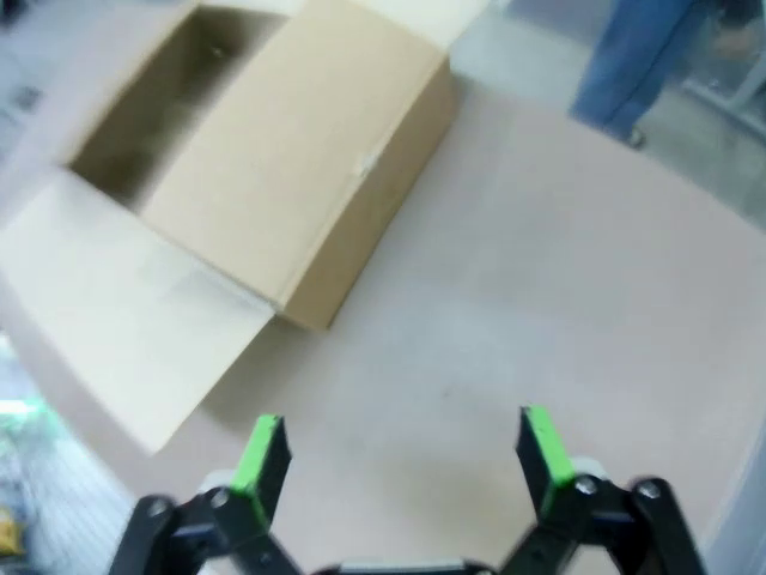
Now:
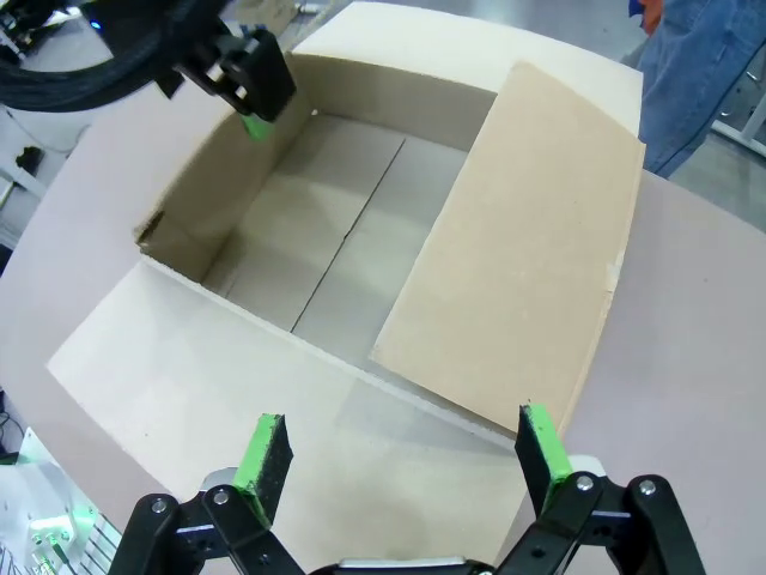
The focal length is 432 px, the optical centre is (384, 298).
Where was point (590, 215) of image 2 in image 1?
[350, 110]
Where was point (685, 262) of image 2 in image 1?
[525, 176]
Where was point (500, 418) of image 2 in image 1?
[227, 271]
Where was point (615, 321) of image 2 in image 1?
[431, 225]
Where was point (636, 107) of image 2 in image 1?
[461, 22]
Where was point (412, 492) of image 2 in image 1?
[166, 328]
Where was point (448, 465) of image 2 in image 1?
[197, 311]
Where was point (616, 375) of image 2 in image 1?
[423, 275]
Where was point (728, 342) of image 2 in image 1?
[566, 259]
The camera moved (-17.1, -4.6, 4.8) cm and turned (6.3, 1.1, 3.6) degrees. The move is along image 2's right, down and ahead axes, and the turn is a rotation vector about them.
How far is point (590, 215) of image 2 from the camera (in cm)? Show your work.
Same point in image 1: (350, 110)
Lens distortion: too large to triangulate
Estimated depth: about 25.5 cm
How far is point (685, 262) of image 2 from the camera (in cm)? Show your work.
Same point in image 1: (525, 176)
Lens distortion: too large to triangulate
Estimated depth: about 34.6 cm
